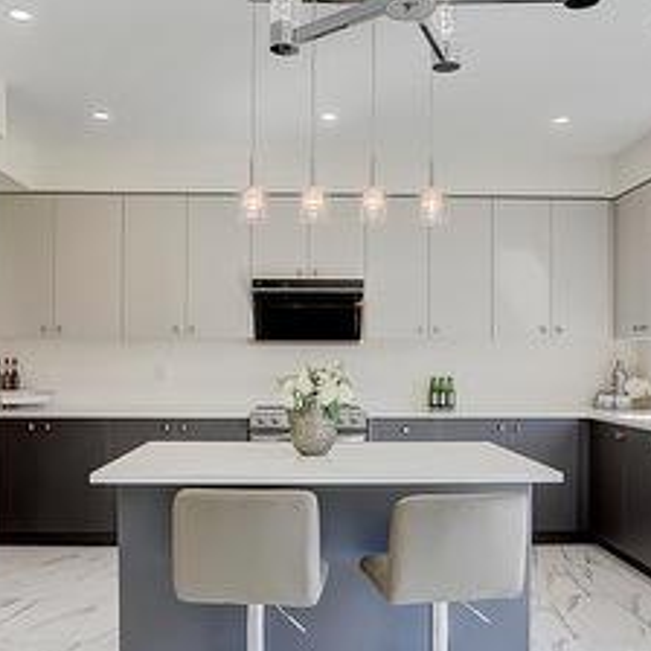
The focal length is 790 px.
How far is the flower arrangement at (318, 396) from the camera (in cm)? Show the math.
Edges: (280, 393), (355, 393)
Real size ≈ 28.2 cm
Size in pixels = 355 - 280 = 75 px
Distance from the camera = focal length · real size / size in pixels = 790 · 28.2 / 75 = 297.0 cm
